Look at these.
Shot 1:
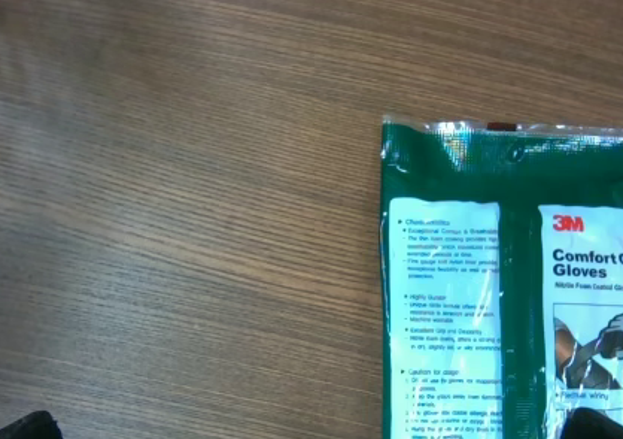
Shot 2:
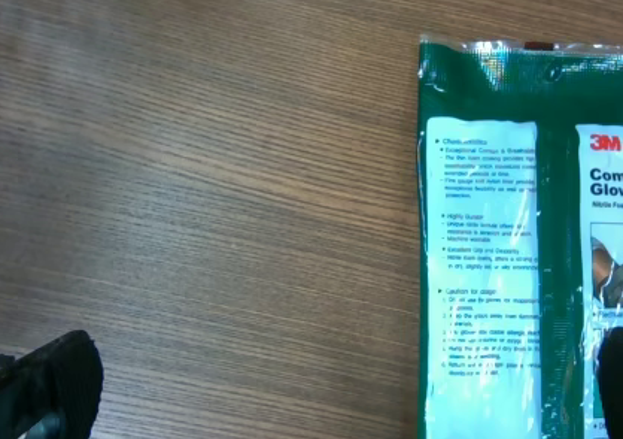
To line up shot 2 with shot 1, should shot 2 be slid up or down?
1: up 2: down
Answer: 2
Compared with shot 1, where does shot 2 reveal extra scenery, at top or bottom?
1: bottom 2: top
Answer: 1
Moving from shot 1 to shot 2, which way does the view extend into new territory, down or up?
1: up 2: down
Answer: 2
